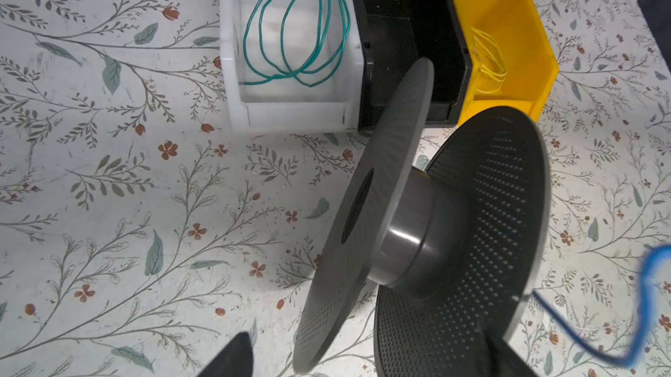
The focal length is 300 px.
Would a gripper nudging the grey spool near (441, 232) straight to the image's vertical midline push it right or left? -> Left
Trimming one side off the image so that the yellow bin near (515, 64) stays in, which side goes, the right or left? -> Left
